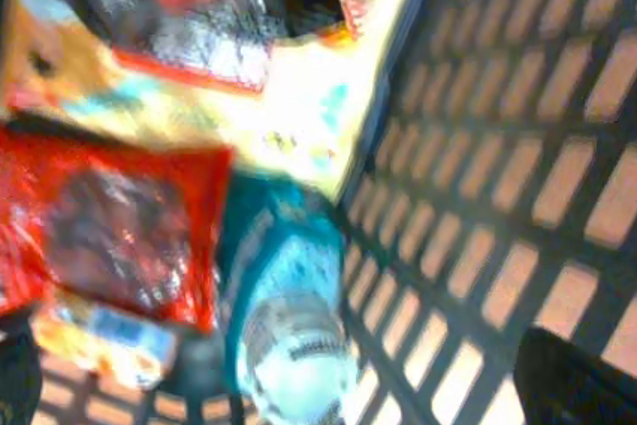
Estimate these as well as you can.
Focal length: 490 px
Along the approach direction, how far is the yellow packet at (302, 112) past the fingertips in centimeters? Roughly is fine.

Around 19 centimetres.

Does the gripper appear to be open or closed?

The gripper appears to be open, as its dark tips are far apart at the left and right edges.

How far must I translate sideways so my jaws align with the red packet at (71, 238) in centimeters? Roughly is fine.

Left by 11 centimetres.

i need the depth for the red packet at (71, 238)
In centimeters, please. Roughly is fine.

Around 26 centimetres.

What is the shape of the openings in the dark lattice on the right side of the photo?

The openings are roughly rectangular with rounded corners.

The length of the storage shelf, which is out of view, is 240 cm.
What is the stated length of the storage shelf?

240 cm

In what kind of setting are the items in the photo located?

The items are inside a dark plastic basket with an openwork grid.

